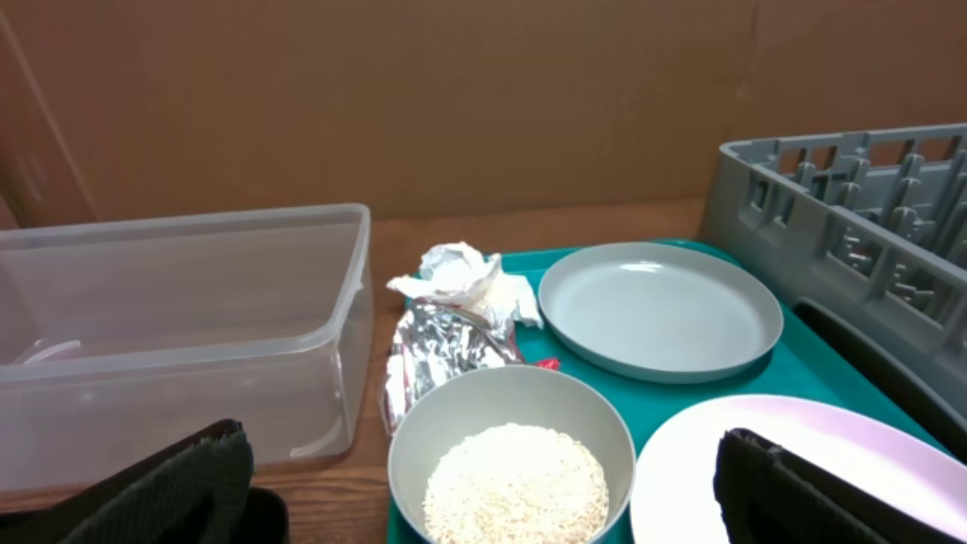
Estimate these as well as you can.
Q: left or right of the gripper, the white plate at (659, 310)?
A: Right
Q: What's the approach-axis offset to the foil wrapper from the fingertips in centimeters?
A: Approximately 19.9 cm
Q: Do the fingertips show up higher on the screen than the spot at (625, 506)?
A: Yes
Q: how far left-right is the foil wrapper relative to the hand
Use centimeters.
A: Left: 2.5 cm
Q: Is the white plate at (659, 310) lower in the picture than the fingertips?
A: No
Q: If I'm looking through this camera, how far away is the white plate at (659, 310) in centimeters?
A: Approximately 41.4 cm
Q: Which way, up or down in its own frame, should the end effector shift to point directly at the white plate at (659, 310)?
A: Down
